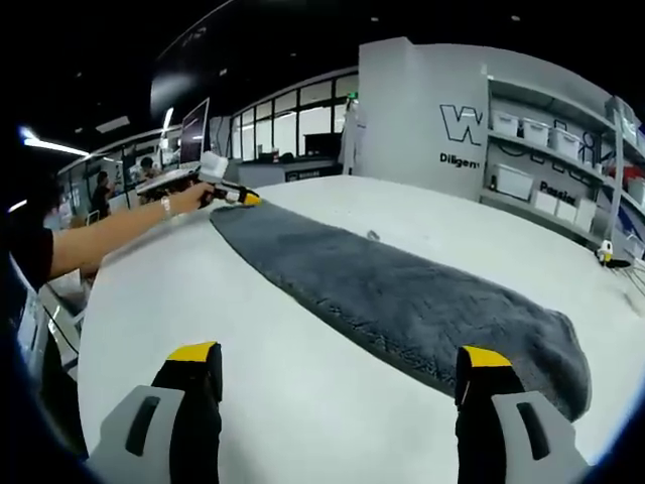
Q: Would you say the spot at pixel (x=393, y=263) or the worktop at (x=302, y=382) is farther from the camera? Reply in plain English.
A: Seen from the camera, of the spot at pixel (x=393, y=263) and the worktop at (x=302, y=382) the further one is the spot at pixel (x=393, y=263).
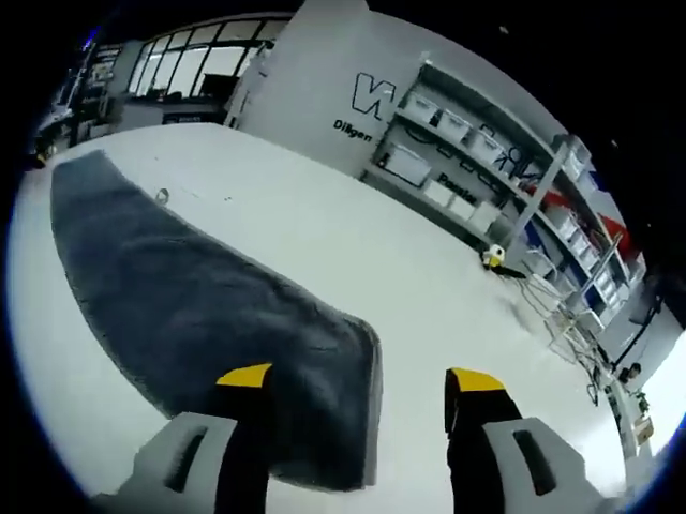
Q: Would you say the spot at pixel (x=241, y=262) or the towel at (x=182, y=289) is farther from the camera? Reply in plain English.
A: Seen from the camera, of the spot at pixel (x=241, y=262) and the towel at (x=182, y=289) the further one is the spot at pixel (x=241, y=262).
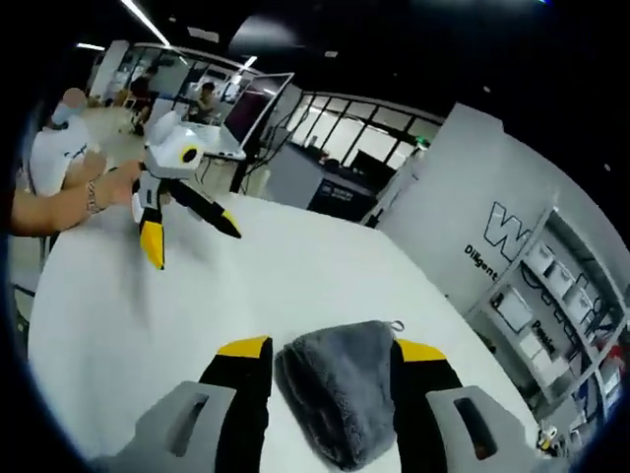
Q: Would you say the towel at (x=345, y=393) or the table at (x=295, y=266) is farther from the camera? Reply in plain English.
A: Seen from the camera, of the towel at (x=345, y=393) and the table at (x=295, y=266) the further one is the table.
